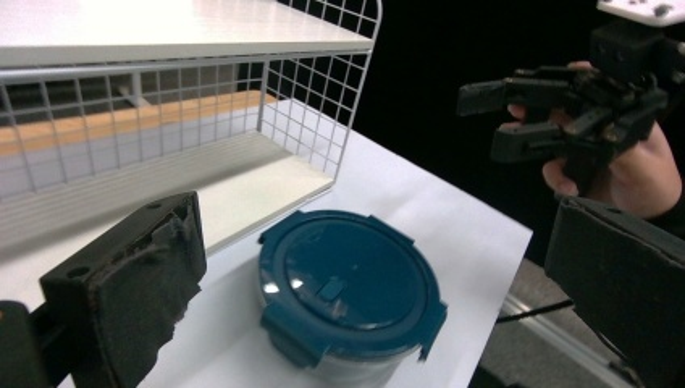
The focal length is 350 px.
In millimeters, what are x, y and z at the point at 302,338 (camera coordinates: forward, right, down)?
(222, -25, 91)

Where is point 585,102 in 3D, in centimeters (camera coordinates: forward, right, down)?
(27.0, 18.8, -7.1)

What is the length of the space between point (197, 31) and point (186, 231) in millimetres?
212

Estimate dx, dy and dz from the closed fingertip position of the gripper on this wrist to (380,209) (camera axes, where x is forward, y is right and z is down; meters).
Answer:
(0.363, 0.042, 0.013)

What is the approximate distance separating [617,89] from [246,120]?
0.486 meters

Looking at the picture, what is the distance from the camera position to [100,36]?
0.613ft

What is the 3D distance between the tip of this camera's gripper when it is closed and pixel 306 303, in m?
0.148

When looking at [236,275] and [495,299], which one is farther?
[495,299]

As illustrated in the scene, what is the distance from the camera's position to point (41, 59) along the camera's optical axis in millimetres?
160

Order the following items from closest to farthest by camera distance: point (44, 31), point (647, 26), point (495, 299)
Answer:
point (44, 31) < point (647, 26) < point (495, 299)

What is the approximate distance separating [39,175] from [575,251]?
46.4 centimetres

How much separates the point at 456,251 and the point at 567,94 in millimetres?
227

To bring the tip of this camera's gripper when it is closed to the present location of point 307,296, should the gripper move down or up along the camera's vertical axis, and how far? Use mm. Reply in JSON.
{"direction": "down", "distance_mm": 64}

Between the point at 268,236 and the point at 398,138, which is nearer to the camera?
the point at 268,236

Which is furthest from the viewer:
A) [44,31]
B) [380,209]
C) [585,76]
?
[380,209]

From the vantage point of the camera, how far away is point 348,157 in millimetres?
570

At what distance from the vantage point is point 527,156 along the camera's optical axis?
0.244 metres

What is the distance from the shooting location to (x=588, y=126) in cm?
23.5

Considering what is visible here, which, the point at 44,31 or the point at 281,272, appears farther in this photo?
the point at 281,272

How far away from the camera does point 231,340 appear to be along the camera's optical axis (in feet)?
0.914

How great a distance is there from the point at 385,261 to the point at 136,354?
24.5 cm

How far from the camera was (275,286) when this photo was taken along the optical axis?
0.245 m

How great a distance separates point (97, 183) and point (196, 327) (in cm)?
19.6

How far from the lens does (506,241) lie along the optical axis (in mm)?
491

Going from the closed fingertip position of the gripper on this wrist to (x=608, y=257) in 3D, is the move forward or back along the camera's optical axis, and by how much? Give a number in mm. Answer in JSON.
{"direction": "back", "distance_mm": 40}

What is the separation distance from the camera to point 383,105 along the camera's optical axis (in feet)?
4.153

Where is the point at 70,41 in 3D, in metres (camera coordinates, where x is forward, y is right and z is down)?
(0.171, -0.134, -0.075)
